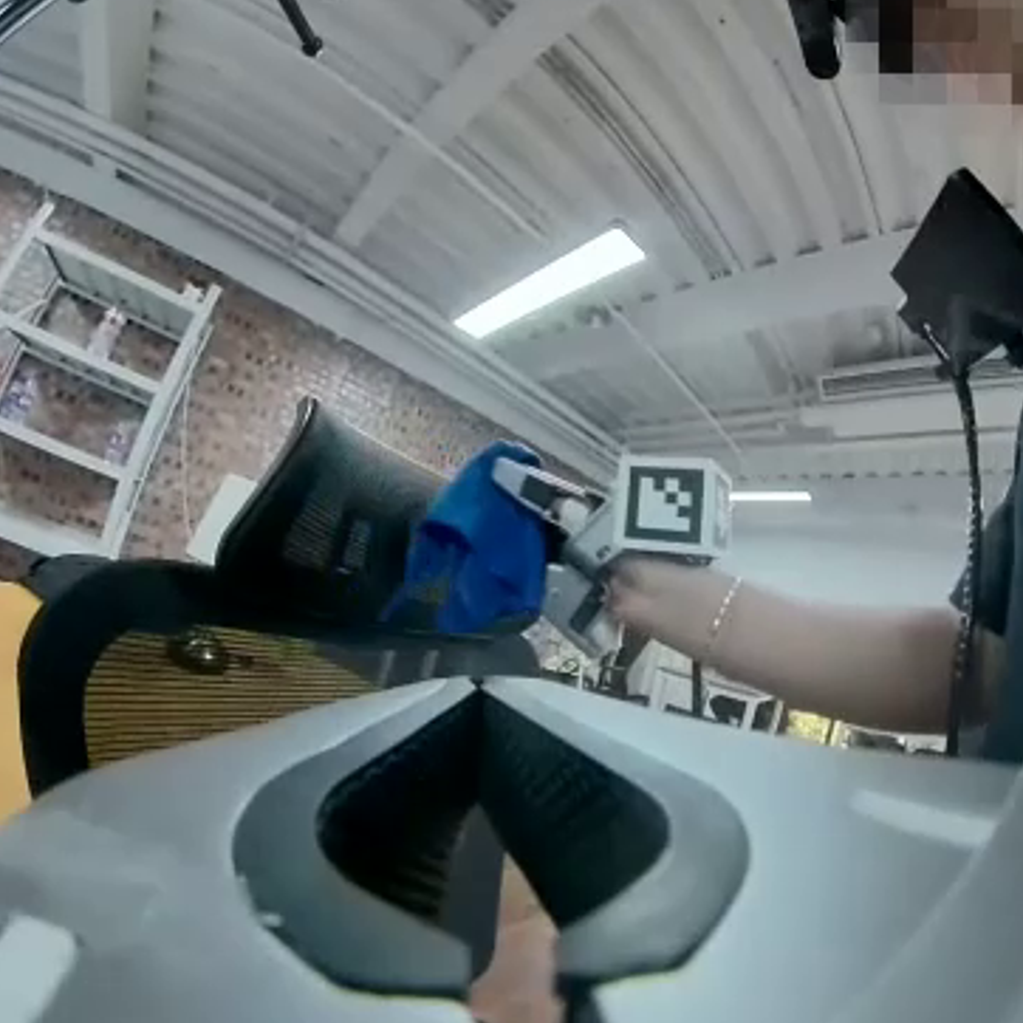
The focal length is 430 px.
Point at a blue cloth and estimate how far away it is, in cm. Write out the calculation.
Location: (479, 541)
Edge pixels: (456, 634), (519, 443)
Apparent span = sqrt((519 - 456)^2 + (634 - 443)^2) = 201 px
True span ≈ 18.2 cm
Depth = focal length * true span / apparent span = 430 * 18.2 / 201 = 38.9 cm
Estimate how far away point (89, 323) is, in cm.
194.0
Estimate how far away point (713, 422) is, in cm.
284.4
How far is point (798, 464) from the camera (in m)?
3.20
